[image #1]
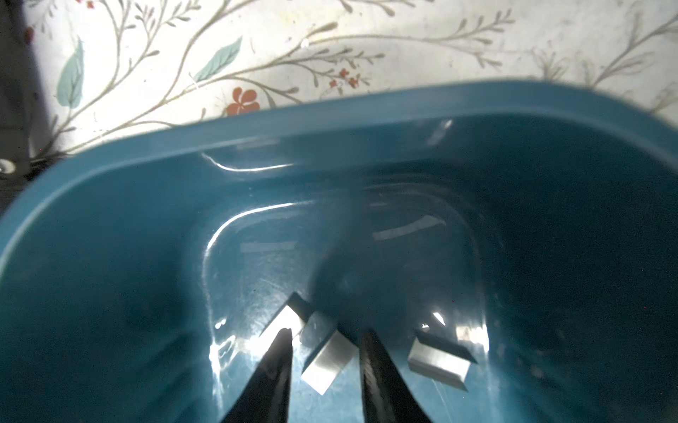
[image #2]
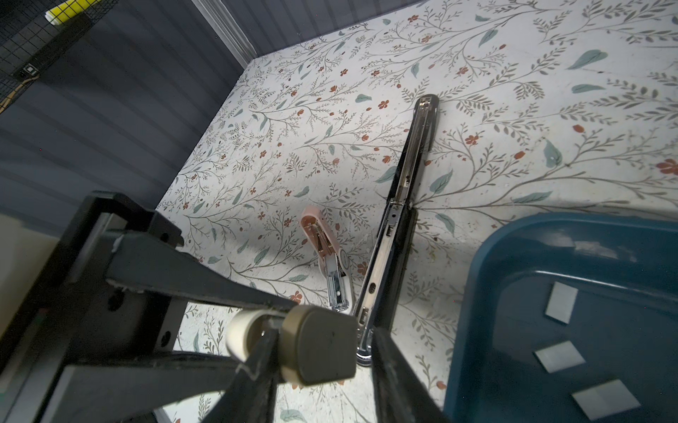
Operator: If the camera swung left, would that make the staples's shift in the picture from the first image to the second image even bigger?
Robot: Yes.
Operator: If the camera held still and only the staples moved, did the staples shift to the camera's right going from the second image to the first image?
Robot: No.
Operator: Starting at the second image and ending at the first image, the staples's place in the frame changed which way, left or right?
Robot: Left.
